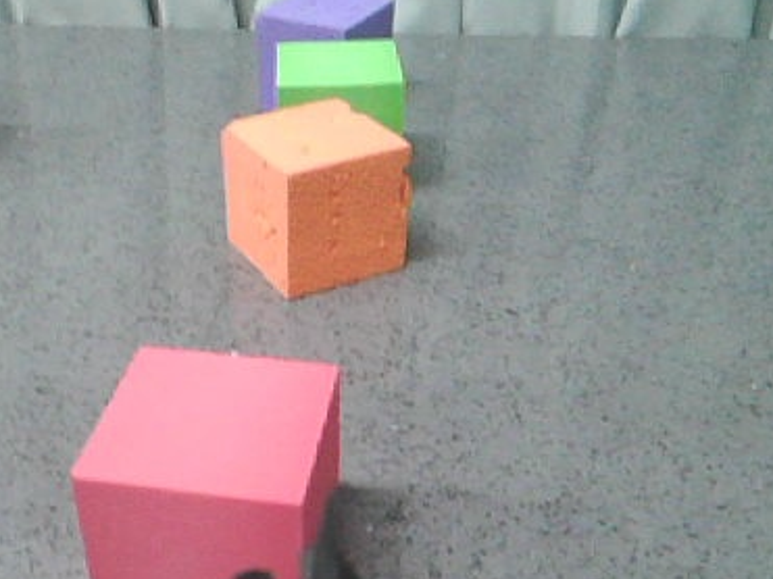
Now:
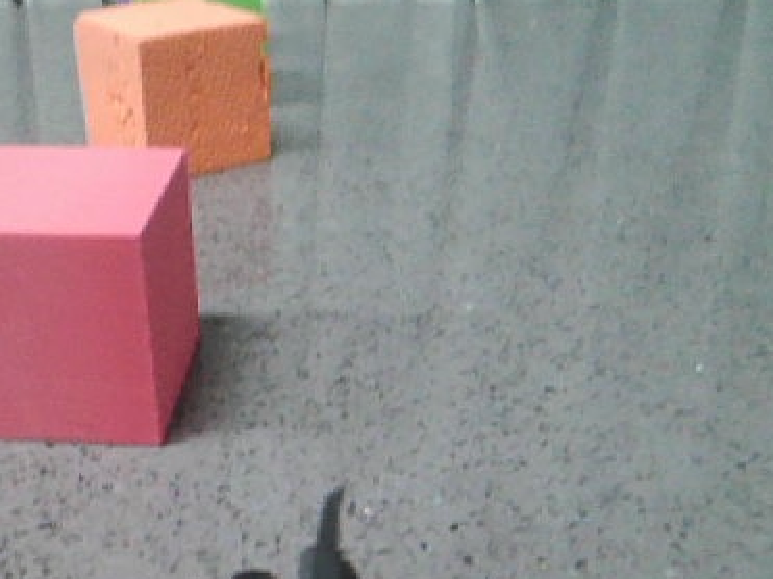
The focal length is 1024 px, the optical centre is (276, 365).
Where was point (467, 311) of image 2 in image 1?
[596, 501]
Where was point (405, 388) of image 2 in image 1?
out of view
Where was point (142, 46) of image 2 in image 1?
[291, 180]
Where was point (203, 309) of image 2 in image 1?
[341, 476]
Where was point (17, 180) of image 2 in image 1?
[185, 406]
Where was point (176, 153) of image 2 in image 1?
[328, 371]
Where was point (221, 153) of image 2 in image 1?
[357, 266]
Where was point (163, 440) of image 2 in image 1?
out of view
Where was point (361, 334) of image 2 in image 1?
[491, 523]
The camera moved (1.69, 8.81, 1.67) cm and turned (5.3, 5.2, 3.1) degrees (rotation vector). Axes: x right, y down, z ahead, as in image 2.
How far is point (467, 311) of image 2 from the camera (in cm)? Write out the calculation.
Match in image 1: (596, 501)
Lens distortion: small
Corrected for the turn = (596, 501) rotated by (-5.3, -5.2, -3.1) degrees = (510, 579)
Parallax in y = 579 - 311 = 268 px
Pixels from centre = 579 - 365 = 214 px
Depth = (focal length * move down - pixels from centre * move ahead) / parallax = (1024 * 8.81 - 214 * 1.67) / 268 = (9021.44 - 357.38) / 268 = 8664.06 / 268 = 32.3 cm
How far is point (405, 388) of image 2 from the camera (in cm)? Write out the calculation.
Match in image 1: out of view, so can't triangulate
Depth ≈ 28.6 cm
